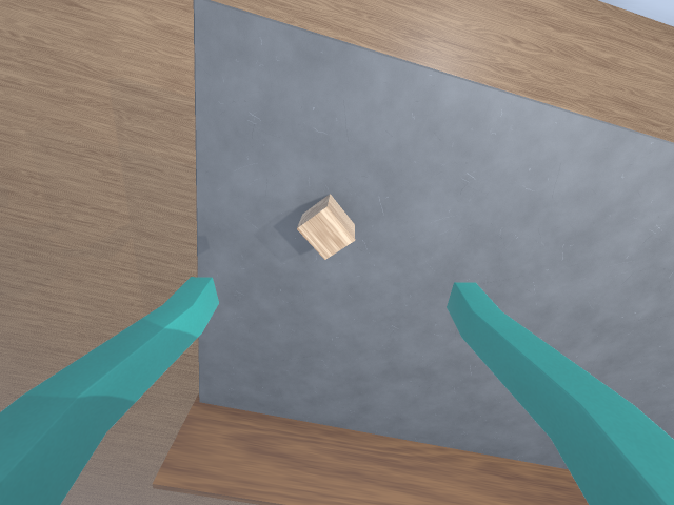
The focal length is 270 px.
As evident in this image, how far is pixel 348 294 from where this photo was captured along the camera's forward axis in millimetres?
437

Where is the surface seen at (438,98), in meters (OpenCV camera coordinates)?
(0.111, -0.169, 0.296)

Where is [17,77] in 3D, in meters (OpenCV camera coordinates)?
(-0.991, -0.544, 0.839)

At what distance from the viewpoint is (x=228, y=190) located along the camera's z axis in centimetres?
35.9

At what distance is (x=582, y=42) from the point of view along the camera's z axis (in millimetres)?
737

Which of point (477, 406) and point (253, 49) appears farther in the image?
point (477, 406)

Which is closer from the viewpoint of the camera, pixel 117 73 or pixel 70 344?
pixel 117 73

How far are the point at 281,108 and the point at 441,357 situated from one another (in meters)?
0.48

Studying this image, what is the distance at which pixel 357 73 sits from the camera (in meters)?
0.29

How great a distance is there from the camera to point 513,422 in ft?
1.95

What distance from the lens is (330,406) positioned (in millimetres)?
595

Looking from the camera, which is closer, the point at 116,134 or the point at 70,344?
the point at 116,134

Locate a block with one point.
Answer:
(326, 227)

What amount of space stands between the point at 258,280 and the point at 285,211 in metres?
0.13

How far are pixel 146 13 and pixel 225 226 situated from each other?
81.0cm

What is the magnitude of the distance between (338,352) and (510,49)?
3.035 feet

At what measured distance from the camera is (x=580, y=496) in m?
0.64

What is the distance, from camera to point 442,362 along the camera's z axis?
50.8 centimetres
